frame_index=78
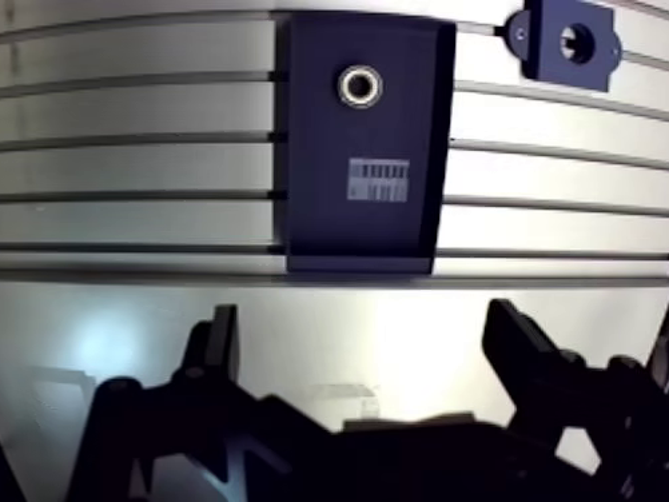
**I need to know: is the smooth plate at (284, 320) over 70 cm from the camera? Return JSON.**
{"answer": false}

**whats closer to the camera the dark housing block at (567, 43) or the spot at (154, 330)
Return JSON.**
{"answer": "dark housing block at (567, 43)"}

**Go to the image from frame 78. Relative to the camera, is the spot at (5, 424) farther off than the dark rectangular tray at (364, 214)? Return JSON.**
{"answer": true}

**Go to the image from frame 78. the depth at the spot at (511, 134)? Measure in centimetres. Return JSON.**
{"answer_cm": 42.1}

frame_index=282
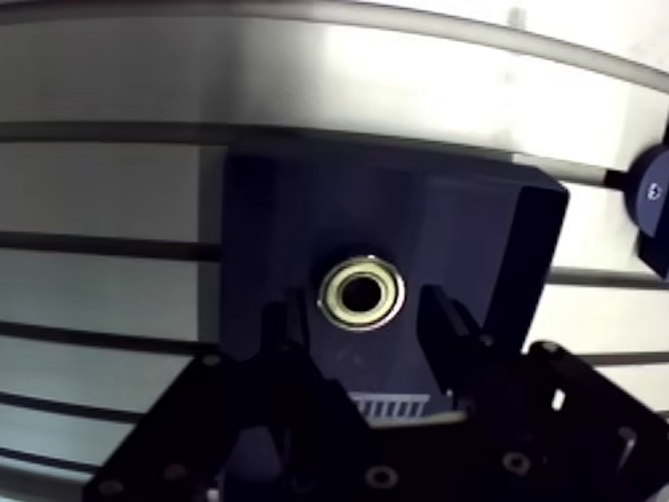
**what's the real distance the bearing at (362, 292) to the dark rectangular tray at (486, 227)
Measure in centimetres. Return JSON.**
{"answer_cm": 5.8}

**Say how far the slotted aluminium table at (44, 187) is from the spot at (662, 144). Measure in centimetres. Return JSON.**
{"answer_cm": 27.5}

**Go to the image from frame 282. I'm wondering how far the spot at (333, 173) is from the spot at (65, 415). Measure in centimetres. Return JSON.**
{"answer_cm": 19.4}

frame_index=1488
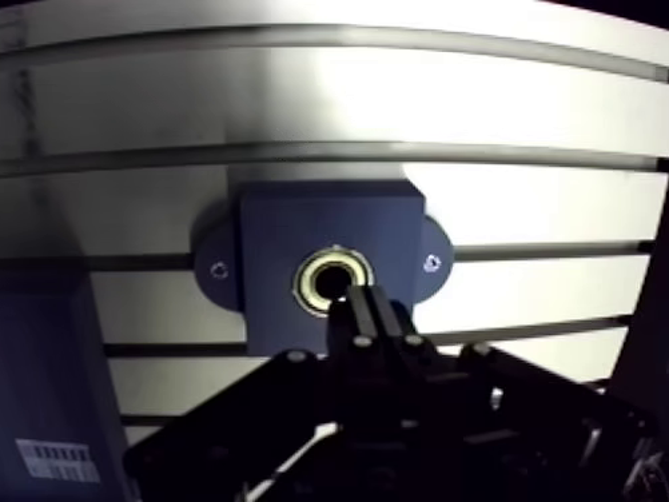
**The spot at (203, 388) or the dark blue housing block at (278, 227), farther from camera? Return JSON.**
{"answer": "spot at (203, 388)"}

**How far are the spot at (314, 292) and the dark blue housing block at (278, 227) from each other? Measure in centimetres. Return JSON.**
{"answer_cm": 3.3}

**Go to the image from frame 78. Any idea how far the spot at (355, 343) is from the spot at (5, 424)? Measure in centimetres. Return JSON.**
{"answer_cm": 43.0}

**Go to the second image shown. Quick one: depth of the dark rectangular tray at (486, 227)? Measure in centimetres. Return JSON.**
{"answer_cm": 20.7}

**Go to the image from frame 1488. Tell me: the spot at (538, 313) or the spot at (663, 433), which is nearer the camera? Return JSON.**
{"answer": "spot at (538, 313)"}

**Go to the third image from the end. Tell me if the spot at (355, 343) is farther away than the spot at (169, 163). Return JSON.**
{"answer": true}

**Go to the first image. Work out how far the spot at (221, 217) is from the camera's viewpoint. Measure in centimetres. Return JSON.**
{"answer_cm": 43.1}

